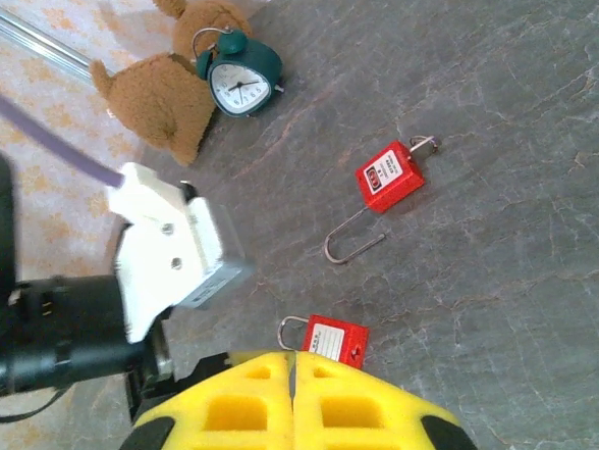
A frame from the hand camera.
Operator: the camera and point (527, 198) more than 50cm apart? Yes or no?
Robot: No.
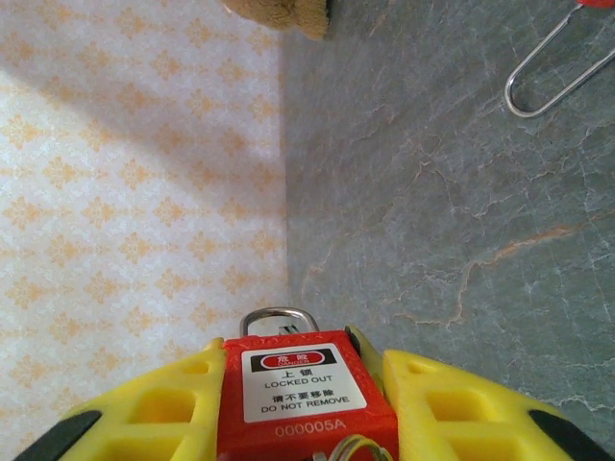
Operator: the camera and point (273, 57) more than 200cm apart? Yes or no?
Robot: No.
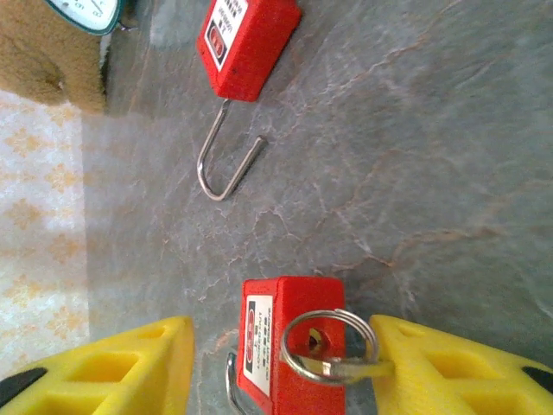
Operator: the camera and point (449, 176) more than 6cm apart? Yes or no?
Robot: Yes.
